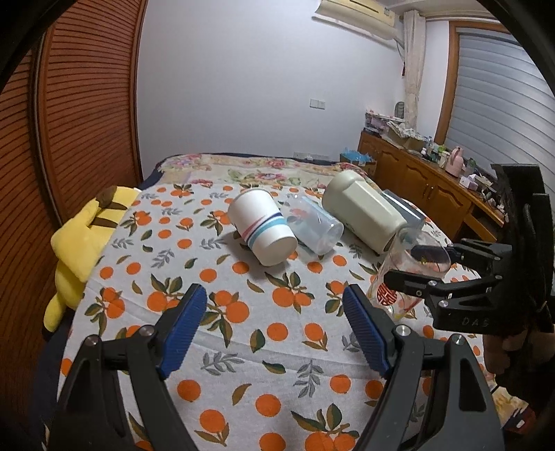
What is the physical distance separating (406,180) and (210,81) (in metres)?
2.007

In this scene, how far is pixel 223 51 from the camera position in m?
1.426

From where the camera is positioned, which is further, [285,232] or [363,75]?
[363,75]

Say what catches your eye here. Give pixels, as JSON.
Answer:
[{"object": "clear plastic cup", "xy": [312, 225]}]

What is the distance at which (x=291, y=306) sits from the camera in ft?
0.728

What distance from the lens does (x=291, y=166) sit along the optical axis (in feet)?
4.472

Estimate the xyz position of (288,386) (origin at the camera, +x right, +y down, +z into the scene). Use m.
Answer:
(0.010, 0.136, 0.149)

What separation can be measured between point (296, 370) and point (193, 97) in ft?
7.277

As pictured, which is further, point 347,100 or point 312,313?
point 347,100

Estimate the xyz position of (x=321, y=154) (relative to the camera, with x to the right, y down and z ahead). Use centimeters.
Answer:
(51.3, -86.4, 230.1)

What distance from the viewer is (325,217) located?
277 millimetres

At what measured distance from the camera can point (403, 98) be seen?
1858 mm

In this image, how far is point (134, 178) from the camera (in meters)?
1.021

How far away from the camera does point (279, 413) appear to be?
0.128 m

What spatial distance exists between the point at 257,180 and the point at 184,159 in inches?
20.37

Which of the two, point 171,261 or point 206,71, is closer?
point 171,261

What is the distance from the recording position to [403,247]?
0.516 ft

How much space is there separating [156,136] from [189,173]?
127.1 centimetres
